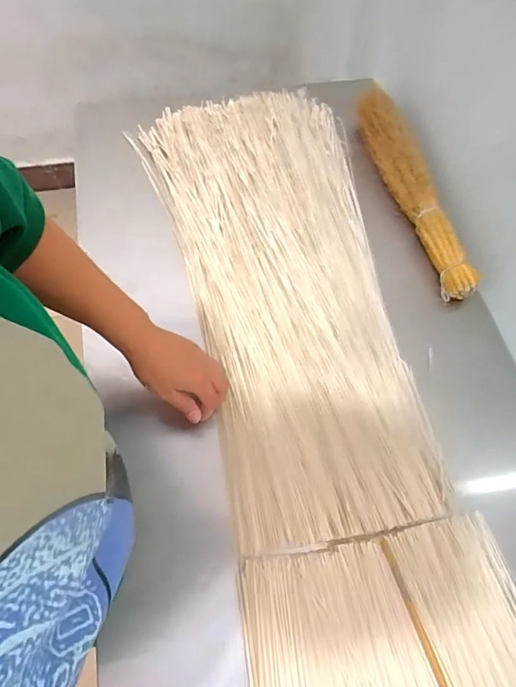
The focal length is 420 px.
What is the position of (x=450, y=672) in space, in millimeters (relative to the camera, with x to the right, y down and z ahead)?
(200, 342, 433)

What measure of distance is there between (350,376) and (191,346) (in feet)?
0.702

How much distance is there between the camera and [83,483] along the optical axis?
20.1cm

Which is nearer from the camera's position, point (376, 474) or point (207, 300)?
point (376, 474)

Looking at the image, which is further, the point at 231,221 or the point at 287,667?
the point at 231,221

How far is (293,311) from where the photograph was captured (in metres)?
0.593

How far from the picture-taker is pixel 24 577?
6.72 inches

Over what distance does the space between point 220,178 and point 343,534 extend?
55.6cm

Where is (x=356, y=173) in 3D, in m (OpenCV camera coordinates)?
(0.182, -0.314, 0.768)

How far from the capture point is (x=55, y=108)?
1376 mm

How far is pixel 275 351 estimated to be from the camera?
0.570 meters

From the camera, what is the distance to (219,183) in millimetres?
678

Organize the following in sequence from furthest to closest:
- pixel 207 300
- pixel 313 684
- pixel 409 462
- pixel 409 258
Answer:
1. pixel 409 258
2. pixel 207 300
3. pixel 409 462
4. pixel 313 684

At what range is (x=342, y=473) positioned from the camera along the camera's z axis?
0.513m

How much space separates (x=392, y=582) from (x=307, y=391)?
0.773 ft

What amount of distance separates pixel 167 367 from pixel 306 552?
26.4cm

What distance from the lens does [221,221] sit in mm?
647

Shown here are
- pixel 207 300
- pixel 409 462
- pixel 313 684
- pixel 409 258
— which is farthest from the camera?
pixel 409 258

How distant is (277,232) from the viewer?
2.083ft

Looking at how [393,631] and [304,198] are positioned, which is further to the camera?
[304,198]

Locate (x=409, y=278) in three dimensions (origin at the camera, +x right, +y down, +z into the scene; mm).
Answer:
(252, -108, 694)

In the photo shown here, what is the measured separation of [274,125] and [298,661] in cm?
75.2

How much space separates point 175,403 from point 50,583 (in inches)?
11.75
